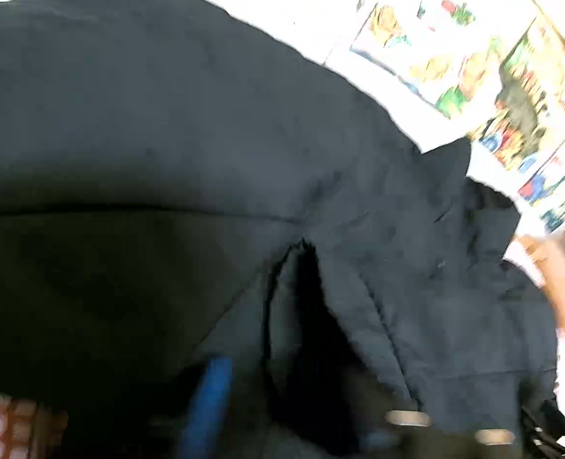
> Compute the norm of the vector from the spot at column 384, row 77 to the spot at column 529, row 221. Give it in cm. A rough figure will do.
The estimated distance from the spot at column 529, row 221 to the spot at column 384, row 77 is 58 centimetres.
> Tell me if the spot at column 498, row 227 is beyond 27 centimetres from the camera. (yes/no)
Yes.
> Range to the spot at column 529, row 221 in cm? A rough figure will do.
Looking through the camera, the spot at column 529, row 221 is about 64 centimetres away.
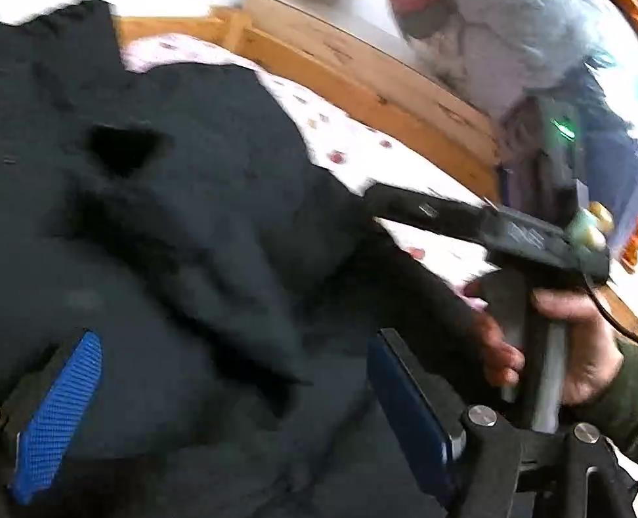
> Compute the norm of the vector from the spot at column 466, row 429 to the spot at column 392, row 408. Give it in cm. A rough figure will do.
The estimated distance from the spot at column 392, row 408 to the spot at column 466, row 429 is 3 centimetres.
> Tell me if the spot at column 187, row 18 is beyond 50 centimetres from the camera. (yes/no)
Yes.
> Range to the spot at column 399, row 9 in cm? A rough figure will do.
Looking through the camera, the spot at column 399, row 9 is about 59 centimetres away.
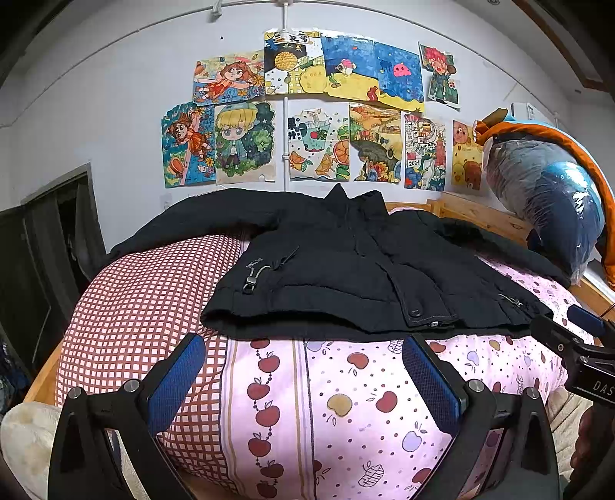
> Compute the norm of the vector from the spot at column 317, row 125 to the spot at column 160, row 90. Give it in cm. A rough figure will do.
The estimated distance from the spot at column 160, row 90 to the spot at column 317, row 125 is 73 centimetres.
> Tell me if the spot at column 301, row 214 is beyond 40 centimetres from the camera. (yes/no)
Yes.
> Range to the spot at column 267, row 196 in cm? A rough figure will do.
Looking through the camera, the spot at column 267, row 196 is about 62 centimetres away.
